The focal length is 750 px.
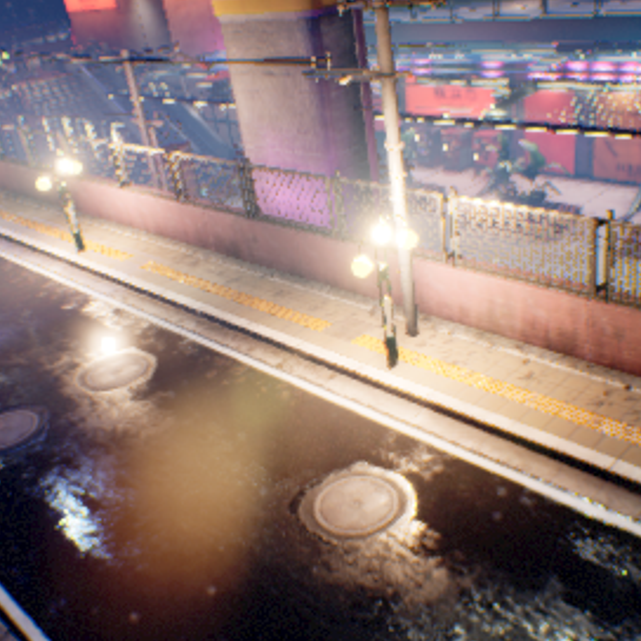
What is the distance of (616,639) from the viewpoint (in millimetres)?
7107

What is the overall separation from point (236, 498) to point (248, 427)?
156cm

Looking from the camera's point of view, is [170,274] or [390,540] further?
[170,274]

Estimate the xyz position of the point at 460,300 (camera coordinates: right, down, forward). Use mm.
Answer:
(2268, -312, 12198)

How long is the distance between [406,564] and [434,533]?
1.83ft

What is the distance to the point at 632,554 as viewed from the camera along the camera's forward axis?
7982 mm

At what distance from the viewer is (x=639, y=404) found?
32.6 ft

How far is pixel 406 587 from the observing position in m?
8.01

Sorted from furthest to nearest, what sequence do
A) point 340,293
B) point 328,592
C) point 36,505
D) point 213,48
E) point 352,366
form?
point 213,48 → point 340,293 → point 352,366 → point 36,505 → point 328,592

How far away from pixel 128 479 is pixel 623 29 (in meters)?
29.6

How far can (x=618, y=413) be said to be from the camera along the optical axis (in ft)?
32.2

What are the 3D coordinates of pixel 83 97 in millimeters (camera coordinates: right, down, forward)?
(-14632, -13715, 46694)

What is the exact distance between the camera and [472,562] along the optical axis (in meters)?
8.20

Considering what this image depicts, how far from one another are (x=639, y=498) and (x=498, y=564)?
6.34ft

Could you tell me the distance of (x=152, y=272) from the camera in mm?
16555

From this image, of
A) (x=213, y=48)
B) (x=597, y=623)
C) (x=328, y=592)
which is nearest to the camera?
(x=597, y=623)

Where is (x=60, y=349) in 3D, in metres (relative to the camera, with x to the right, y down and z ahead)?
(-4.93, 0.57, 14.26)

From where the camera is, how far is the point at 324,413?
1114cm

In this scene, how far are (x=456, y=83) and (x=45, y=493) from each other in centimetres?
2030

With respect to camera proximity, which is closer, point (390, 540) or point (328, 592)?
point (328, 592)

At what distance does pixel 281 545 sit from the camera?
8.84m

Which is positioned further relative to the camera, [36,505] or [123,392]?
[123,392]

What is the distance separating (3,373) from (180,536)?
629cm
